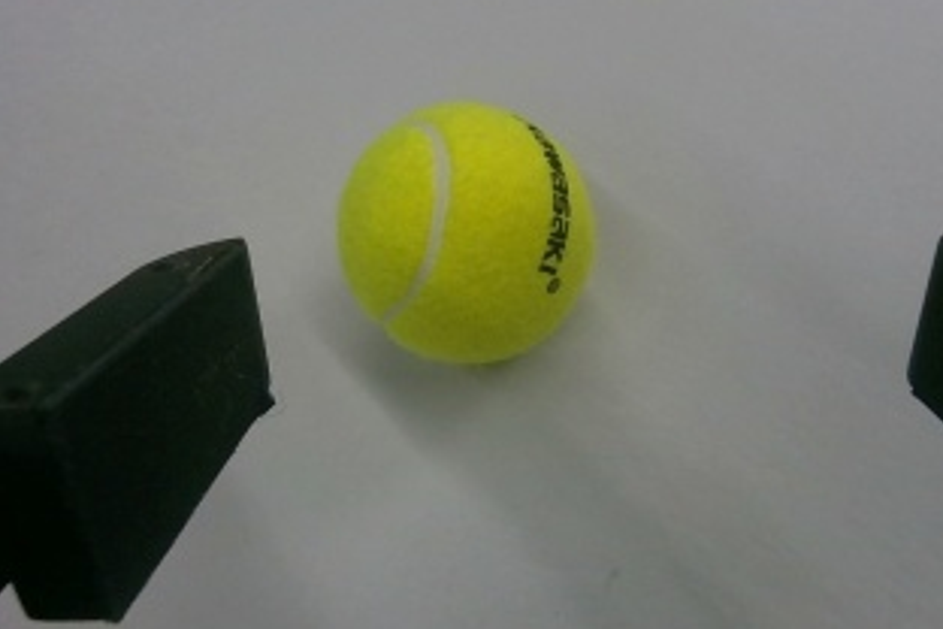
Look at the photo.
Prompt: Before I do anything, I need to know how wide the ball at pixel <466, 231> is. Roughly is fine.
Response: From the image, the width of the ball at pixel <466, 231> is estimated at 6cm.

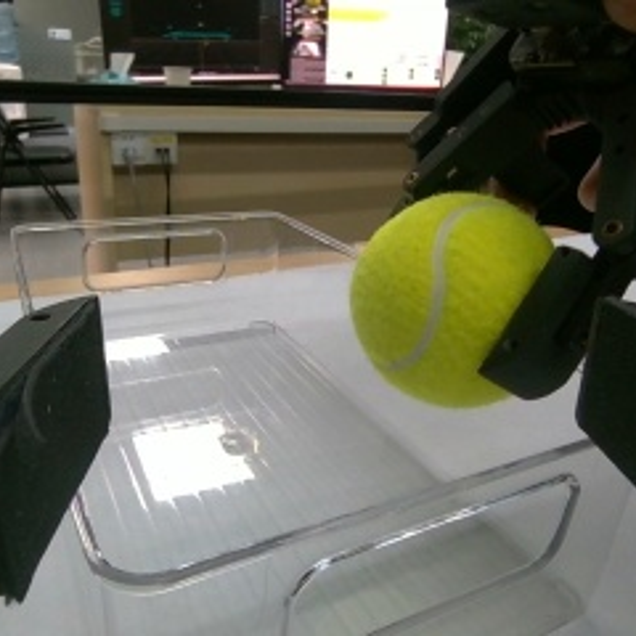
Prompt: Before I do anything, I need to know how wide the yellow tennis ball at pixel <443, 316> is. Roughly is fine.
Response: From the image, the width of the yellow tennis ball at pixel <443, 316> is estimated at 5cm.

